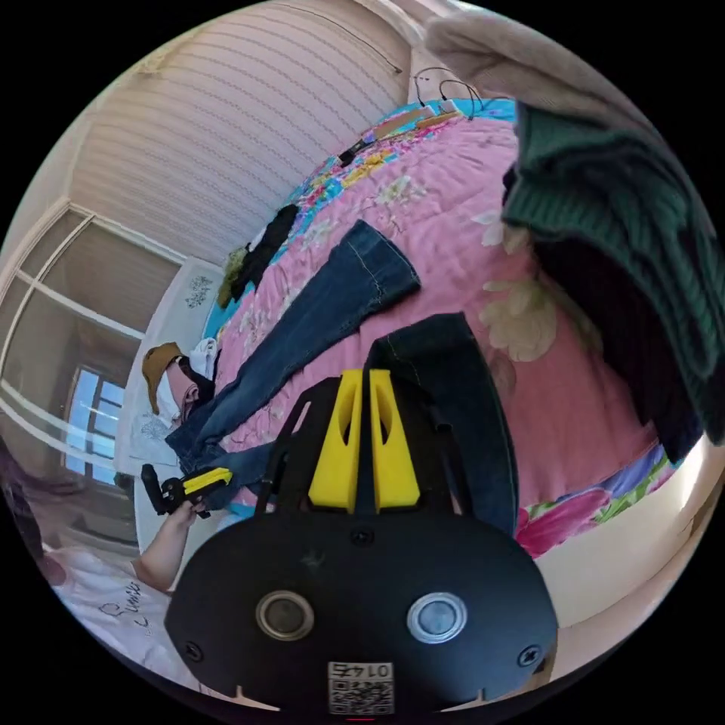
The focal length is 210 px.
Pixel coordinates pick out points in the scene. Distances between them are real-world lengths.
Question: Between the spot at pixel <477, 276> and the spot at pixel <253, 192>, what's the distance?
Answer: 2.015 m.

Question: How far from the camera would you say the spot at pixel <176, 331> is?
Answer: 1.317 m.

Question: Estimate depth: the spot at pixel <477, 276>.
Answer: 0.215 m.

